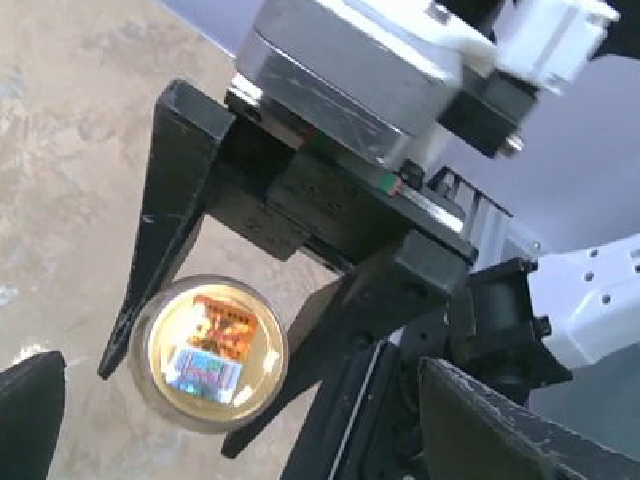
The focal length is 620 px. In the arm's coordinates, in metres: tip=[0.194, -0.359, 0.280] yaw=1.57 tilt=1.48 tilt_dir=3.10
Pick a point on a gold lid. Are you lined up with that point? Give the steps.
Gold lid: at (207, 350)
Spot straight below the gripper: (210, 403)
Offset right in the image ≈ -0.003 m
Offset up in the image ≈ 0.012 m
Image right, in the arm's axes = (cos(yaw), sin(yaw)) = (cos(1.57), sin(1.57)) = (0.001, 1.000)
Image up, in the arm's axes = (-sin(yaw), cos(yaw)) = (-1.000, 0.001)
Move = offset right · image right + offset up · image up = -0.003 · (0.001, 1.000) + 0.012 · (-1.000, 0.001) = (-0.012, -0.003) m
Goal = tip + move = (0.194, -0.359) + (-0.012, -0.003) = (0.182, -0.362) m
Distance to move = √((-0.012)² + (-0.003)²) = 0.012 m
Lined up (within 0.02 m)? 0.012 < 0.02, so yes
